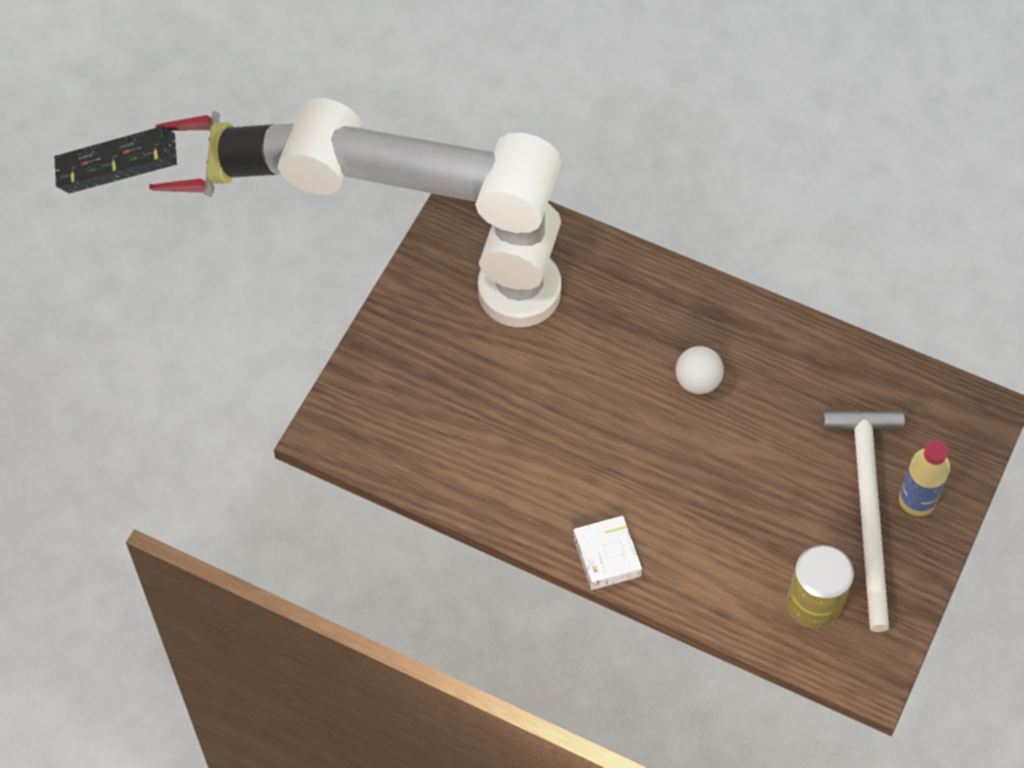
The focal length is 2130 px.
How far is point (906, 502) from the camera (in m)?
2.887
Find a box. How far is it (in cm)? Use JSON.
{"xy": [115, 160], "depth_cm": 303.6}
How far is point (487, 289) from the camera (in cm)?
303.3
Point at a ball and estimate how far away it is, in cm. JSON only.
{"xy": [699, 370], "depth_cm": 293.9}
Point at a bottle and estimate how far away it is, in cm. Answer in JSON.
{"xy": [925, 479], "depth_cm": 281.1}
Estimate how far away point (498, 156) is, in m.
2.811
